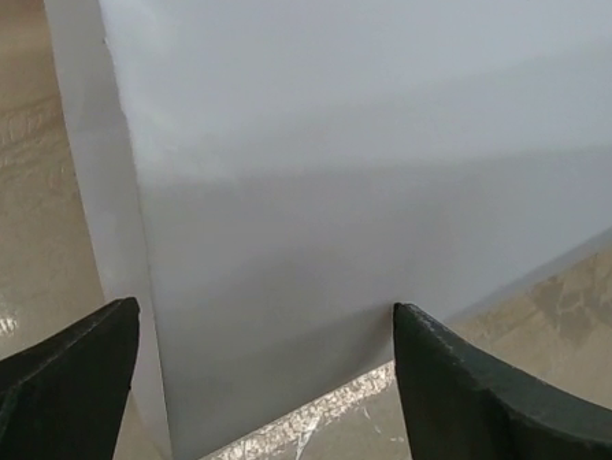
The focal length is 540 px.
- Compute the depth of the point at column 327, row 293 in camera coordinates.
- The depth is 0.13 meters.
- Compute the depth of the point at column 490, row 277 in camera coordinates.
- The depth is 0.16 meters.
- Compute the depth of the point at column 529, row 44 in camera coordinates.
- The depth is 0.14 meters.
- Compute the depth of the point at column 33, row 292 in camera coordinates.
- The depth is 0.26 meters.
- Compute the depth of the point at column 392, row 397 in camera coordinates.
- The depth is 0.31 meters.
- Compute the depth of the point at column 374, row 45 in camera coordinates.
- The depth is 0.12 meters.
